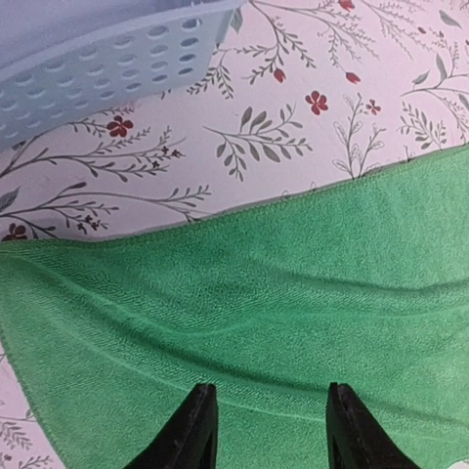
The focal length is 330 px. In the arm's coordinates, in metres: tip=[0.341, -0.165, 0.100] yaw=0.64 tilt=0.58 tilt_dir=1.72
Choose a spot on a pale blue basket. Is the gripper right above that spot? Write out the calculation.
Pale blue basket: at (45, 68)
Where the gripper would land: (224, 329)
Offset right in the picture ≈ -0.086 m
Offset up in the picture ≈ 0.115 m
Picture right, in the arm's axes = (cos(yaw), sin(yaw)) = (cos(0.64), sin(0.64)) = (0.802, 0.597)
Picture up, in the arm's axes = (-sin(yaw), cos(yaw)) = (-0.597, 0.802)
Move = offset right × picture right + offset up × picture up = -0.086 × (0.802, 0.597) + 0.115 × (-0.597, 0.802) = (-0.138, 0.041) m
New position = tip + move = (0.341, -0.165) + (-0.138, 0.041) = (0.203, -0.124) m
Distance to move = √((-0.138)² + 0.041²) = 0.144 m
Lined up (within 0.02 m)? 0.144 ≥ 0.02, so no
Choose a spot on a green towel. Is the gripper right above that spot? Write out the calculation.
Green towel: at (423, 282)
Where the gripper would land: (224, 329)
Offset right in the picture ≈ 0.145 m
Offset up in the picture ≈ 0.021 m
Picture right, in the arm's axes = (cos(yaw), sin(yaw)) = (cos(0.64), sin(0.64)) = (0.802, 0.597)
Picture up, in the arm's axes = (-sin(yaw), cos(yaw)) = (-0.597, 0.802)
Move = offset right × picture right + offset up × picture up = 0.145 × (0.802, 0.597) + 0.021 × (-0.597, 0.802) = (0.104, 0.103) m
New position = tip + move = (0.341, -0.165) + (0.104, 0.103) = (0.445, -0.062) m
Distance to move = √(0.104² + 0.103²) = 0.146 m
Lined up (within 0.02 m)? 0.146 ≥ 0.02, so no
